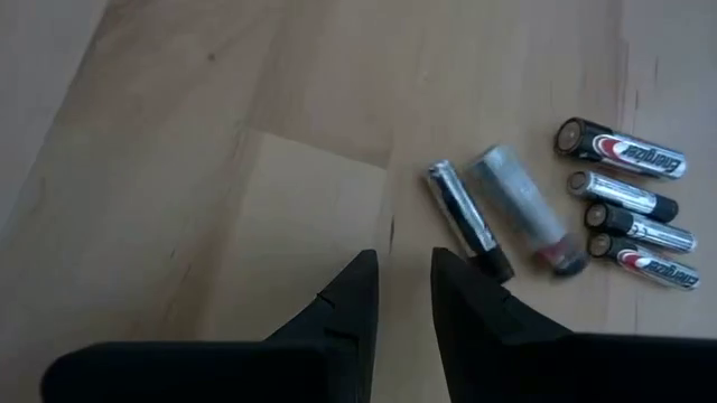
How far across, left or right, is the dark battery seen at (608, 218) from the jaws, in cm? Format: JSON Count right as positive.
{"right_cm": 7.5}
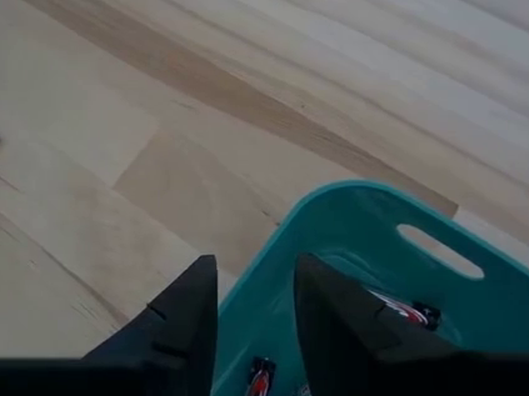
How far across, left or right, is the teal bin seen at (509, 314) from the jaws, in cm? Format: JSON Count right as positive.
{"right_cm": 9.7}
